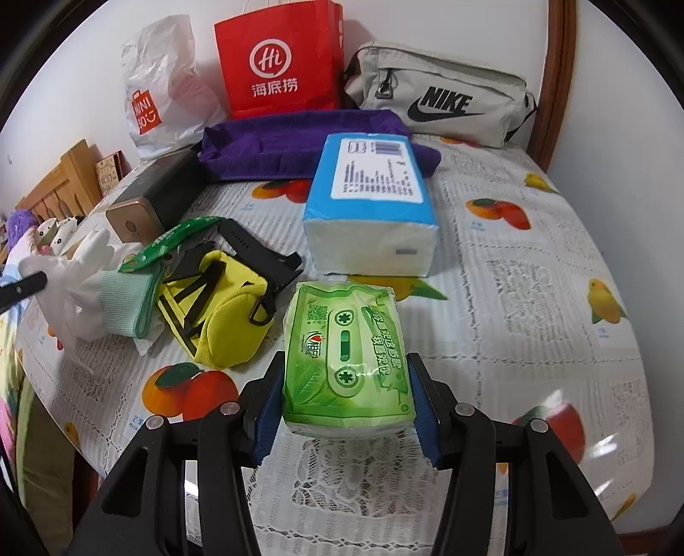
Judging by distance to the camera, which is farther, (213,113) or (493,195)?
(213,113)

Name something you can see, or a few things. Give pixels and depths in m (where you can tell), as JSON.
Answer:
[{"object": "table", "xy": [534, 239], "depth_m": 0.230}, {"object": "yellow pouch", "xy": [213, 308]}, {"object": "green tissue pack", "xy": [348, 363], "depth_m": 0.104}]

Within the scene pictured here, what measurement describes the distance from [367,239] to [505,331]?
0.12 meters

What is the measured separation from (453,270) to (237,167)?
0.28 meters

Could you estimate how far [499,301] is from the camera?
0.18 m

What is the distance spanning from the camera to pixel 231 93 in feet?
1.27

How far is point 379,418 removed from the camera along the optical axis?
3.50 inches

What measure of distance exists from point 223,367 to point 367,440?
3.79 inches

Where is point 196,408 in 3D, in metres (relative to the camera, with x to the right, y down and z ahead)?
(-0.099, 0.077, 0.139)

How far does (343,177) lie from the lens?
187 mm

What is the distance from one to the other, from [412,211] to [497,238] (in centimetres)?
12.5

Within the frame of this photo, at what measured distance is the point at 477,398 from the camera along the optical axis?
14.0cm

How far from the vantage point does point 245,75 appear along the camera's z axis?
1.169 feet

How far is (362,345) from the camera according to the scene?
0.11m

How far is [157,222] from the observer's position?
0.729 ft

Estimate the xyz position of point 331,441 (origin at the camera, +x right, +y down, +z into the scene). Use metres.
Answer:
(-0.009, 0.083, 0.128)

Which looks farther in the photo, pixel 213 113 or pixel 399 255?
pixel 213 113

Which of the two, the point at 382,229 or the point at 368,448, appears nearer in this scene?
the point at 368,448
